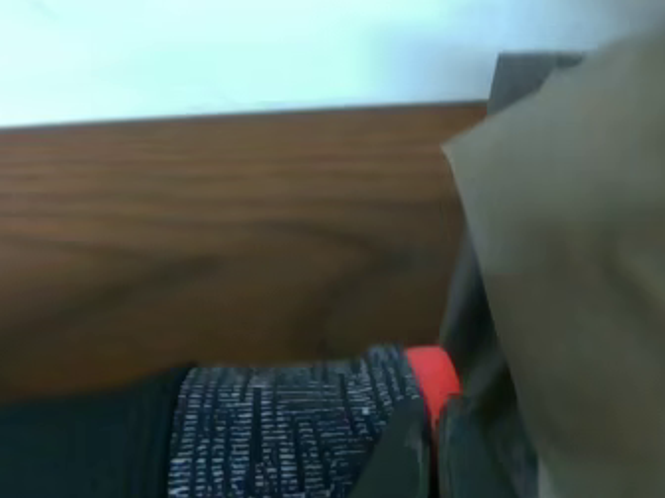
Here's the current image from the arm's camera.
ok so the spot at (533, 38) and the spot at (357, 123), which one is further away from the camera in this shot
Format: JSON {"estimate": "spot at (357, 123)"}
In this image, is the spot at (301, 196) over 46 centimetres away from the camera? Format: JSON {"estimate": false}
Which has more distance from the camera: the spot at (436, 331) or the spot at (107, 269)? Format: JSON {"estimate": "spot at (107, 269)"}
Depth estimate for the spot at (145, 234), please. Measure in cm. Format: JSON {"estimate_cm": 27.2}
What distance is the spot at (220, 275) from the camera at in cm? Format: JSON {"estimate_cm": 25.8}
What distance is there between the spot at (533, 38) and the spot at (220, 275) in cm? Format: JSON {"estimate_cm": 14.7}
